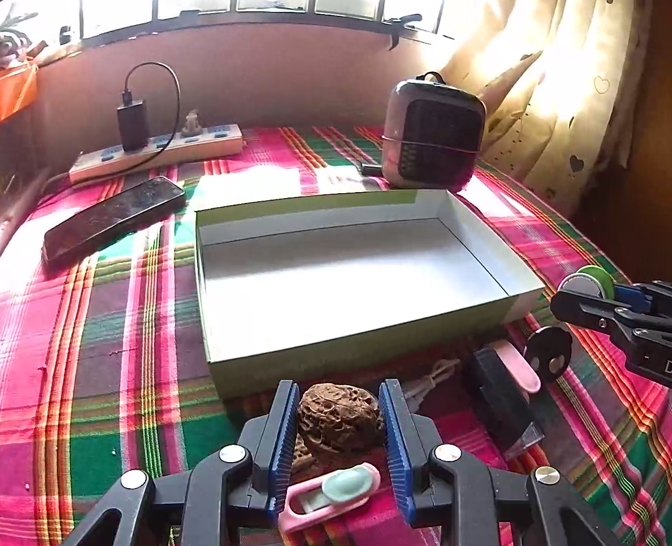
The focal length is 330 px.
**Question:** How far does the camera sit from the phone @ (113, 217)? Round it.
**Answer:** 0.28 metres.

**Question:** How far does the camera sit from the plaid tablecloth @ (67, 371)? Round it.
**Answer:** 0.16 metres.

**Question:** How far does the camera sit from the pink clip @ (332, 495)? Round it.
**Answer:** 0.12 metres.

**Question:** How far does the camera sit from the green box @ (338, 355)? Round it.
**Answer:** 0.17 metres.

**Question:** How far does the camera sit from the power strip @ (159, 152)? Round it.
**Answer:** 0.38 metres.

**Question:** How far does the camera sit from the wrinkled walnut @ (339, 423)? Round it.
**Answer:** 0.09 metres.

